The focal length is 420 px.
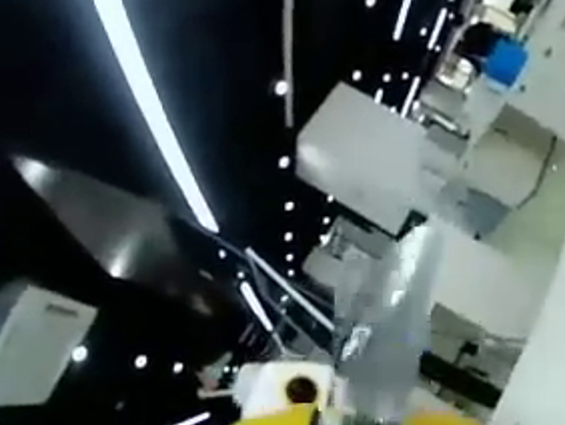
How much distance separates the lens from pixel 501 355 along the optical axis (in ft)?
5.933

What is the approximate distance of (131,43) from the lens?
200.7 centimetres

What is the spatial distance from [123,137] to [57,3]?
1155 mm

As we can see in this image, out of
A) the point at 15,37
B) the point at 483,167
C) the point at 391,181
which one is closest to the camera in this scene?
the point at 15,37

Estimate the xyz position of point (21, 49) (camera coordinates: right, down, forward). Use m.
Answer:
(-1.406, -0.838, 1.770)

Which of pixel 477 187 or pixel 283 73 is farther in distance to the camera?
pixel 283 73

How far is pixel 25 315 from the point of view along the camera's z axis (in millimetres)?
2169

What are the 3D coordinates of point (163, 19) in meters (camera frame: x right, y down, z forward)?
(-0.820, -1.251, 2.477)

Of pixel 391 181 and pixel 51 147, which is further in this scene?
pixel 391 181

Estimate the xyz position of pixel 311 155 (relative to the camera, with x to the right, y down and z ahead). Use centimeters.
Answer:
(33.7, -67.6, 493.8)

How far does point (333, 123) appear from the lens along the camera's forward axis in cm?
490.4

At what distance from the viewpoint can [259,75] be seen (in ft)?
12.337

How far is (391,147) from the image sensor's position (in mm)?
4665

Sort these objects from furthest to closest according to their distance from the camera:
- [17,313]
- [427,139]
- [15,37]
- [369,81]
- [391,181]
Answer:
[369,81] → [391,181] → [427,139] → [17,313] → [15,37]

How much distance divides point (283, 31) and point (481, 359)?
312.7 cm

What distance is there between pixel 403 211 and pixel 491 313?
288.0cm

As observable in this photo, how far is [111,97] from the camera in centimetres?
250.7

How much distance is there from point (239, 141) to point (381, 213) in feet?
6.341

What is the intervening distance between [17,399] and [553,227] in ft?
12.973

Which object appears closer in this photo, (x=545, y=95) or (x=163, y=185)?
(x=545, y=95)

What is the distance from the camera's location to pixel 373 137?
15.561ft

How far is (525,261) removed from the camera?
2.609 metres

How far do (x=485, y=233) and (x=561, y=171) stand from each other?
150.4cm
